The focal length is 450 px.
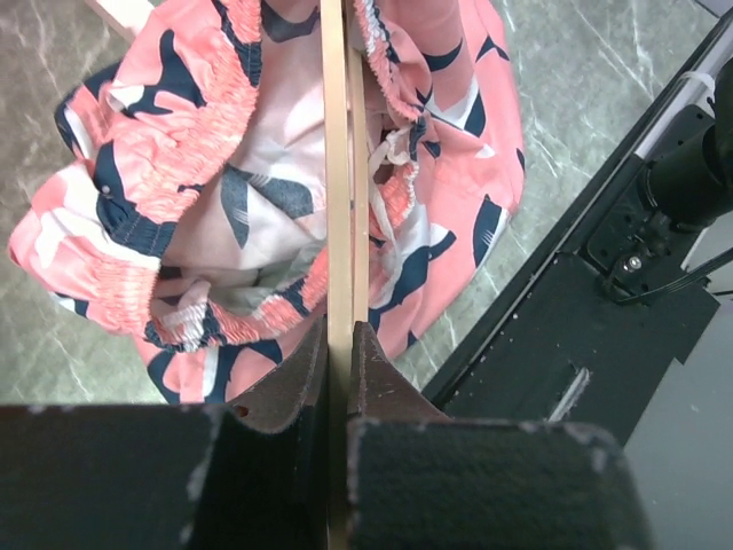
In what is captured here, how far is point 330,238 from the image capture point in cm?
12.0

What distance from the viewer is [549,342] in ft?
1.063

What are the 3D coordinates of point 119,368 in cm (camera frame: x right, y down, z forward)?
(-15.4, 5.7, 27.9)

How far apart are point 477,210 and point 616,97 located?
0.680 ft

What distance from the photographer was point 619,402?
1.040 ft

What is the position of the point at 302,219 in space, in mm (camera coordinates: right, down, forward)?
(-36, -34, 264)

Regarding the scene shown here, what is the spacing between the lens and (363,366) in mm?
101

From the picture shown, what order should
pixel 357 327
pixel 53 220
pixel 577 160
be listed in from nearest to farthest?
pixel 357 327 < pixel 53 220 < pixel 577 160

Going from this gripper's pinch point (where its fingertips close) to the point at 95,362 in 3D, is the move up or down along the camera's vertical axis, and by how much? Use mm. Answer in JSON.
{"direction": "down", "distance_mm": 35}

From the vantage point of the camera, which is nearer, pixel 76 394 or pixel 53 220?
pixel 53 220

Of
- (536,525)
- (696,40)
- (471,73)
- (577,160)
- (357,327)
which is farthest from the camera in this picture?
(696,40)

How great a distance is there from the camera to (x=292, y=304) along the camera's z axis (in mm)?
243

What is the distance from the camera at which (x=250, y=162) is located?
255mm

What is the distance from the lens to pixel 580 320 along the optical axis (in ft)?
1.088

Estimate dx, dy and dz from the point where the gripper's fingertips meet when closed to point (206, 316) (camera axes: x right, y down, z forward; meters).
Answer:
(-0.071, 0.001, 0.067)

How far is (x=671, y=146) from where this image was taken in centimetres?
38.7

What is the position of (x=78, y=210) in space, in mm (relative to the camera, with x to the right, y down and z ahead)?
(-129, -31, 200)

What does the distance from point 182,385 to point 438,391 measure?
0.532 ft

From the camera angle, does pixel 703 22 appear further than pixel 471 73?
Yes

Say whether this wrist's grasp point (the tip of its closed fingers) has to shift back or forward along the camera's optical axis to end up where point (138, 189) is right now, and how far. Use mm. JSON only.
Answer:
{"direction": "forward", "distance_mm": 54}

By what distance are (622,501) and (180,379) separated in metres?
0.257

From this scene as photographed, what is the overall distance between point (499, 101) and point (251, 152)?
0.205m

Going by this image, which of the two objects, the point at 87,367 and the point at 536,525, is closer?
the point at 536,525

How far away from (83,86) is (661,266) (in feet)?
1.406

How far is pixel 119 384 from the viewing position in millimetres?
276

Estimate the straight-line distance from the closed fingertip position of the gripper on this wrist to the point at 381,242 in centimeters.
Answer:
11.2

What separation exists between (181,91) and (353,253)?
153 millimetres
